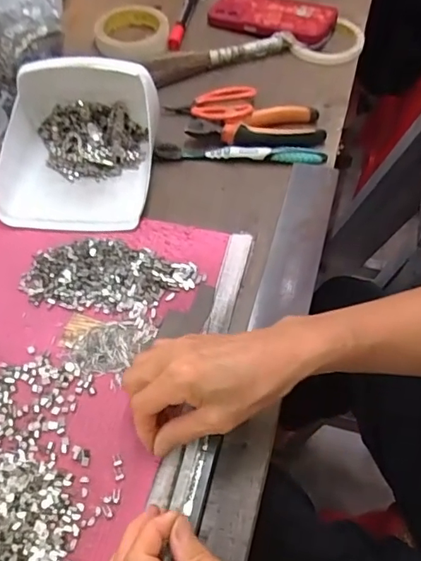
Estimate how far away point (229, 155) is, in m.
0.55
